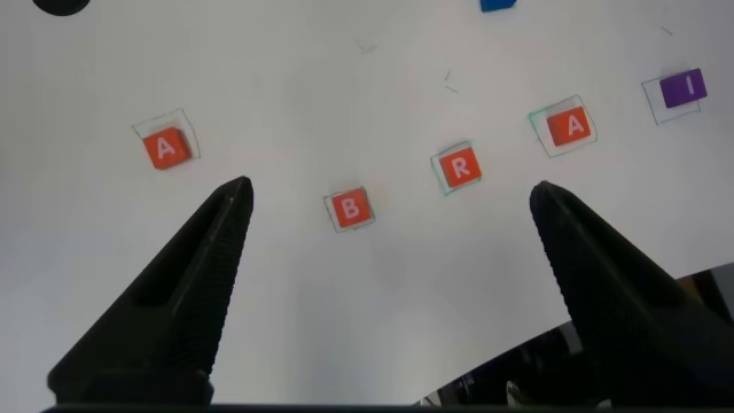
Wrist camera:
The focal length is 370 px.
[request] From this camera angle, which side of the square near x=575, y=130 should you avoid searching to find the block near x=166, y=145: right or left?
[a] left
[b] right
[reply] b
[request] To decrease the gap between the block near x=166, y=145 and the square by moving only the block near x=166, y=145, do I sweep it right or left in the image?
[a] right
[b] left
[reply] a
